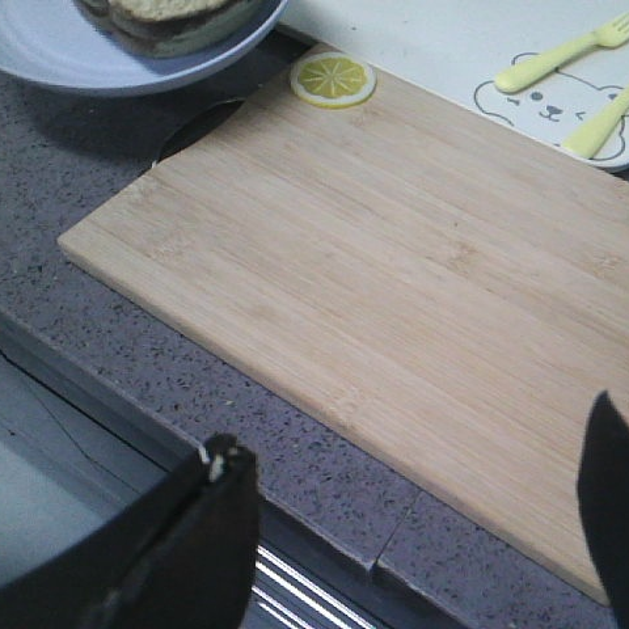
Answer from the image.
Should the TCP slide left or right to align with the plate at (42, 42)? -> left
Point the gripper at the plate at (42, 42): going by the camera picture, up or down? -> up
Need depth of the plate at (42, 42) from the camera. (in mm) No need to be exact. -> roughly 433 millimetres
